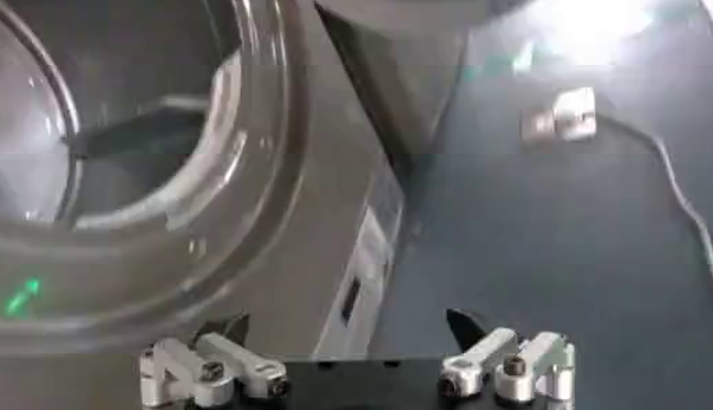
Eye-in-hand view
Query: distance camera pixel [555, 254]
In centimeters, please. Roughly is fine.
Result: 60
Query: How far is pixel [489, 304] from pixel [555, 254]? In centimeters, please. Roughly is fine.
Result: 11
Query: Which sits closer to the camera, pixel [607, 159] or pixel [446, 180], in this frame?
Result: pixel [607, 159]
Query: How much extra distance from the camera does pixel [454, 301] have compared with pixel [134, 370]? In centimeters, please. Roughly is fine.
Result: 26
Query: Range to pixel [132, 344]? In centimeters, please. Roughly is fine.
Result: 35
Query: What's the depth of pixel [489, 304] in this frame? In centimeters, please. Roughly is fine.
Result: 59
